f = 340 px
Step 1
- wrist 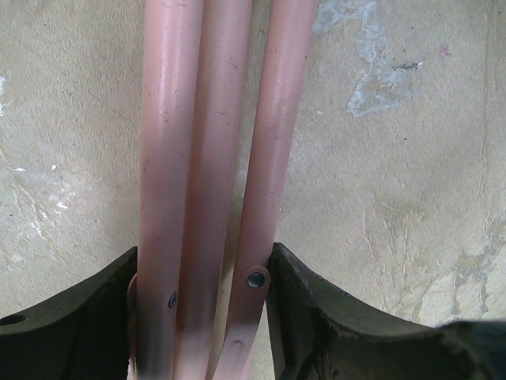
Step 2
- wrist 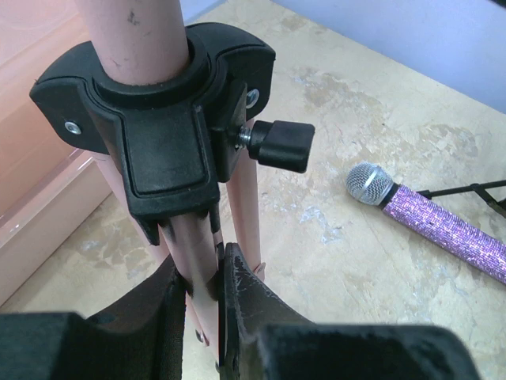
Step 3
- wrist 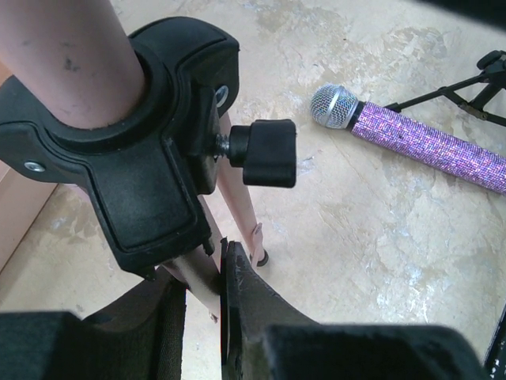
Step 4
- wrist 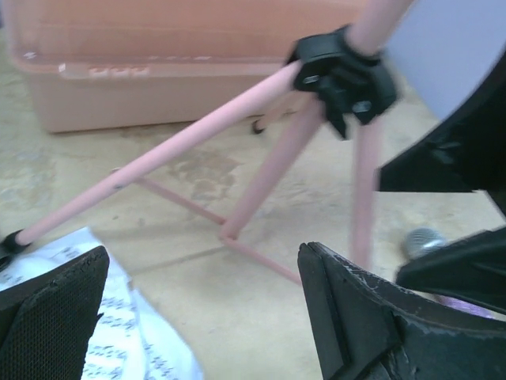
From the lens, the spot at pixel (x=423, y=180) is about 25 centimetres away.
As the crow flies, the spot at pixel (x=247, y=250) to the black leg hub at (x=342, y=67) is 26 centimetres.
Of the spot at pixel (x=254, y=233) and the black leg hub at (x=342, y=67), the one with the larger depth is the spot at pixel (x=254, y=233).
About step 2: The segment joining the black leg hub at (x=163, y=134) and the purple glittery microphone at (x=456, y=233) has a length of 41 centimetres.
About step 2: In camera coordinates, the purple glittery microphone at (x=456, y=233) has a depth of 40 centimetres.
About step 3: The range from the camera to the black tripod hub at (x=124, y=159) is 8 centimetres.
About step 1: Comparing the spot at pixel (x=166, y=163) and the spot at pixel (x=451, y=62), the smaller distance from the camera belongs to the spot at pixel (x=166, y=163).
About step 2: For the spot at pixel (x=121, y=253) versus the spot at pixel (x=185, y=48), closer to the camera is the spot at pixel (x=185, y=48).
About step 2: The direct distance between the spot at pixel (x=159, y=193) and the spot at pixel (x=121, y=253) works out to 36 centimetres.
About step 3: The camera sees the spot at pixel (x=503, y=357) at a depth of 34 centimetres.
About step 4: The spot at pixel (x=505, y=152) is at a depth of 23 centimetres.
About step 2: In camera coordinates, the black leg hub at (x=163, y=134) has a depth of 8 centimetres.
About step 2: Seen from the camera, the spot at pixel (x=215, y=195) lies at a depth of 8 centimetres.
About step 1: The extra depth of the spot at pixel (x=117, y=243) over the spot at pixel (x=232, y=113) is 4 centimetres.
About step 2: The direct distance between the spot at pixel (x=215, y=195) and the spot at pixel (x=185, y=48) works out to 4 centimetres.
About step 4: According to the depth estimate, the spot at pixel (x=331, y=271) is 12 centimetres from the camera.
